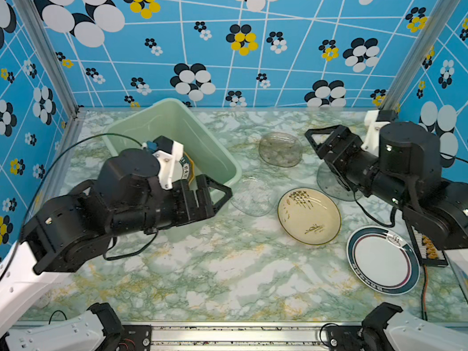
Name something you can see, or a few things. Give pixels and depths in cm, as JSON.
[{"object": "clear glass plate", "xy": [282, 149], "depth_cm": 111.4}]
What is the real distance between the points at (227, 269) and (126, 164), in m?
0.57
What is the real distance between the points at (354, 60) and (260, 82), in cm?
32.3
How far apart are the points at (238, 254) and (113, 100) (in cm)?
73.6
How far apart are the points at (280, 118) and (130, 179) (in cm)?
89.3
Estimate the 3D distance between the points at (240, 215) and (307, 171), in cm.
27.5
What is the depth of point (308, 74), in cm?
116.1
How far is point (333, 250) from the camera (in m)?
0.89
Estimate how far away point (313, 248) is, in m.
0.90
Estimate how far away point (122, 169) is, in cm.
39.5
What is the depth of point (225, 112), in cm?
122.2
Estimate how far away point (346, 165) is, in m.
0.55
